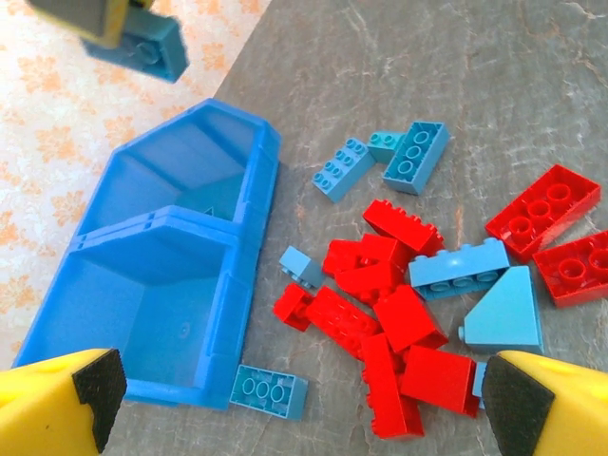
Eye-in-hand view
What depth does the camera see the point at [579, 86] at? Roughly 0.292m
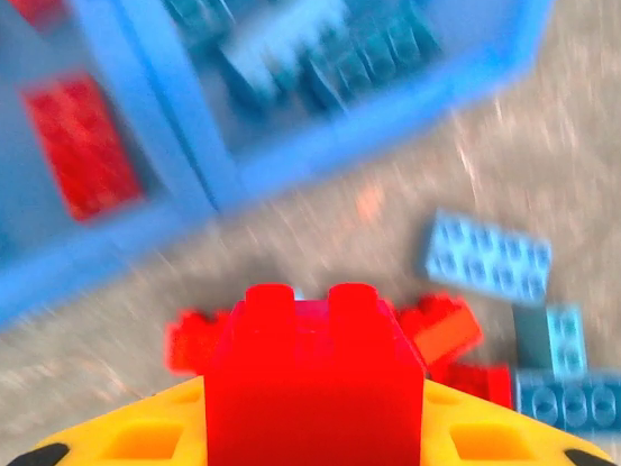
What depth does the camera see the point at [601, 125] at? Roughly 0.263m
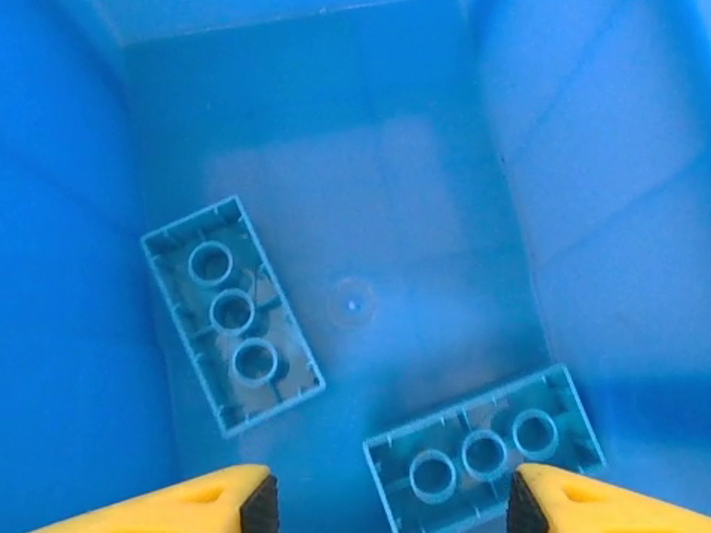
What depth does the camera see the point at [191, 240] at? Roughly 0.183m
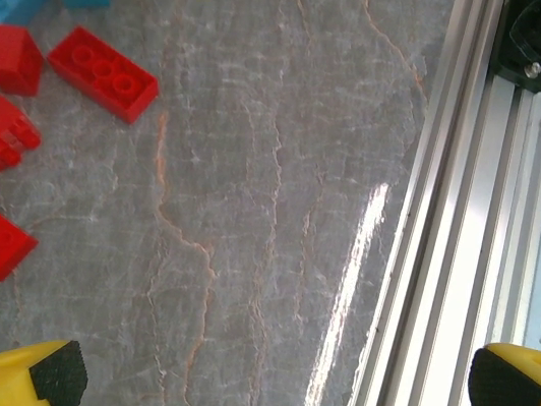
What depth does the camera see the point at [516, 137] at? Roughly 0.349m
